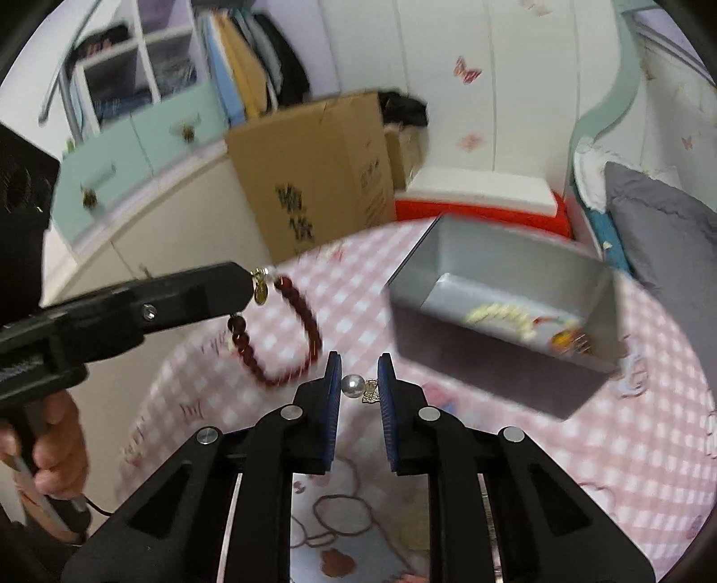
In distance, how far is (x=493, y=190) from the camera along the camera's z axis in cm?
97.4

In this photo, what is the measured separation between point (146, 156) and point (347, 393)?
0.961m

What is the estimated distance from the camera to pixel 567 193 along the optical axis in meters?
0.950

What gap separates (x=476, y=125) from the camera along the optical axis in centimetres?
100.4

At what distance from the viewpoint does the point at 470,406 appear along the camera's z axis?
0.523 feet

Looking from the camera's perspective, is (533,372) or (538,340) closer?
(533,372)

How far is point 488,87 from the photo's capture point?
33.21 inches

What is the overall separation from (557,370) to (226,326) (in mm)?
274

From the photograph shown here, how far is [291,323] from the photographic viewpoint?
241 millimetres

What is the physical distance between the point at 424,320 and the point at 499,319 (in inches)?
3.47

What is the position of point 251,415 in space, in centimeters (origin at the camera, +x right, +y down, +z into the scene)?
(-7.9, 9.2, 18.2)

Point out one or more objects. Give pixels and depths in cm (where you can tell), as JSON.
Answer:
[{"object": "grey box", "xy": [502, 314], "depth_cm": 19.8}, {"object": "dark red beaded bracelet", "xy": [287, 341]}, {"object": "pink checked table", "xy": [628, 471]}, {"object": "pearl earring", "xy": [354, 386], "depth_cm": 12.5}]

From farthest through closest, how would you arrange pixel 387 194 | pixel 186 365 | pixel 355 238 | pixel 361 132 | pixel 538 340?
pixel 387 194
pixel 361 132
pixel 355 238
pixel 186 365
pixel 538 340

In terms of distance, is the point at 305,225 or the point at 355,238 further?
the point at 305,225

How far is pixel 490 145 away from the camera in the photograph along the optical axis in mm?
1044

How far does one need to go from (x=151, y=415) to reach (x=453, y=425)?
26.2 centimetres

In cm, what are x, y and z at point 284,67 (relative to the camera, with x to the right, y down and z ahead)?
(-32.0, -98.1, 88.9)

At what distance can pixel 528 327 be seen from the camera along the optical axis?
183 millimetres
